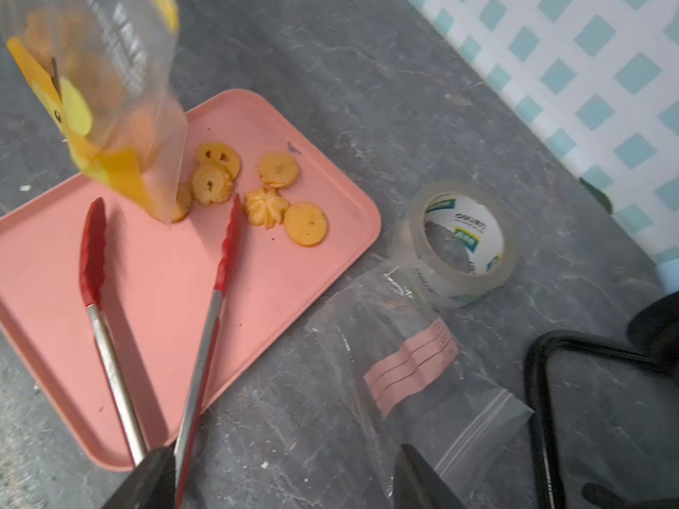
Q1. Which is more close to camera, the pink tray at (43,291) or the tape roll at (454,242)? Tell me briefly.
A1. Should be the pink tray.

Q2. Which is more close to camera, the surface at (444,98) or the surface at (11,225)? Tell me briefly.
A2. Should be the surface at (11,225).

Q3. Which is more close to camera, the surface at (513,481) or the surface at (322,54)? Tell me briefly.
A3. Should be the surface at (513,481).

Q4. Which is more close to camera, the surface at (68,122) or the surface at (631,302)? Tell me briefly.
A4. Should be the surface at (68,122).

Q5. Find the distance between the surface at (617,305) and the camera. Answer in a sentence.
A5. The depth is 0.418 m.

